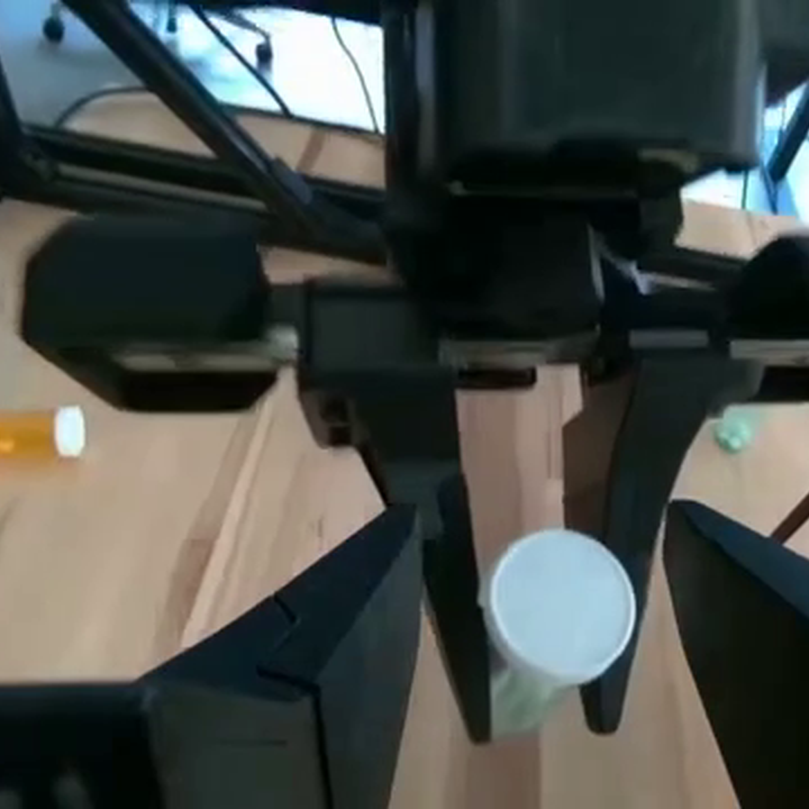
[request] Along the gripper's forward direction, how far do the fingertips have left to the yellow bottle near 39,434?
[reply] 10.2 inches
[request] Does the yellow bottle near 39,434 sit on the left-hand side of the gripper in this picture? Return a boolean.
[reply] true
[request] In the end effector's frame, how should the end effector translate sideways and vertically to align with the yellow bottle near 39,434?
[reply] 9.9 inches left and 3.7 inches down
